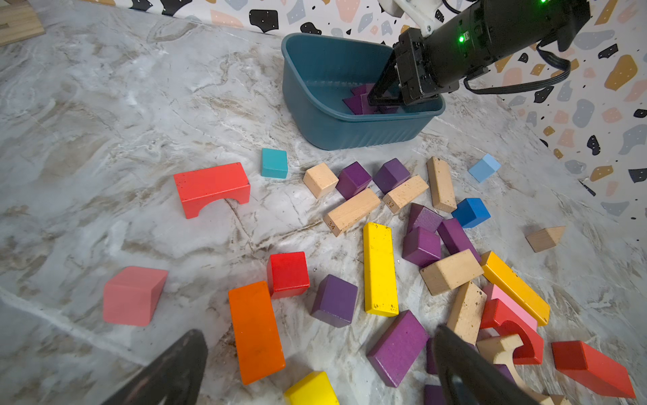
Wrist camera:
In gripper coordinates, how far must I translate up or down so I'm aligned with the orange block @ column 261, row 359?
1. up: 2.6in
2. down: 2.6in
2.

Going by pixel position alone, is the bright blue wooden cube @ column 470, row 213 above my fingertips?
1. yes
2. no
1.

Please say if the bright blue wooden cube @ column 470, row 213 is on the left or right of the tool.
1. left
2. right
2.

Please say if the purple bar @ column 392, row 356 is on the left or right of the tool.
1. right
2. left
1.

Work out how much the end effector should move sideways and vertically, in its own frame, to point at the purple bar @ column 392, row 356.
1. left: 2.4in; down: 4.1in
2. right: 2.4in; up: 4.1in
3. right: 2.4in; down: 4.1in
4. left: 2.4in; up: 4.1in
3.

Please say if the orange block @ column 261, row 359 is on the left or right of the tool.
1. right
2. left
2.

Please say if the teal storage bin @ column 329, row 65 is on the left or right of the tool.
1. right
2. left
1.

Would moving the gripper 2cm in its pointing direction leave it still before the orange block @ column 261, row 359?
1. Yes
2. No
1.

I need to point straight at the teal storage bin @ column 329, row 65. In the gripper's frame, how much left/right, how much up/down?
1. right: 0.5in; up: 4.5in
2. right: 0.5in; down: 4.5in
1.

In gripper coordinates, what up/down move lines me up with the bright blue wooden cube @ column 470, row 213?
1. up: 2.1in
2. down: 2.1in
2.

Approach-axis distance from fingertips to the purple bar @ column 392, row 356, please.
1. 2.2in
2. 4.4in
1.

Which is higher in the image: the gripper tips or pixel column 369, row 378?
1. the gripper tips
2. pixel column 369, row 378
1.

